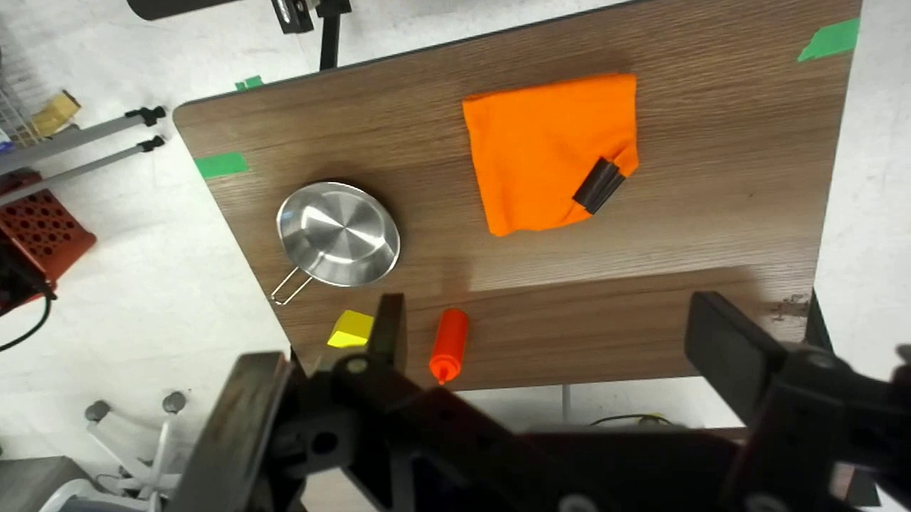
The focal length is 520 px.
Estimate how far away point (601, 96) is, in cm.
46.9
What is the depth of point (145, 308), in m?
1.924
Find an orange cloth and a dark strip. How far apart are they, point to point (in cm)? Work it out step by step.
Orange cloth: at (545, 146), depth ≈ 50.5 cm
Dark strip: at (598, 184), depth ≈ 50.6 cm
Gap across the image ≈ 6.3 cm
Depth gap = 50.6 - 50.5 = 0.1 cm
Distance = sqrt(gap across the image^2 + depth gap^2) = sqrt(6.3^2 + 0.1^2) = 6.3 cm
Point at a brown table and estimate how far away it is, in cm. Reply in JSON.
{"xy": [726, 213], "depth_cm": 53.4}
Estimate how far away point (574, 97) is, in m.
0.475
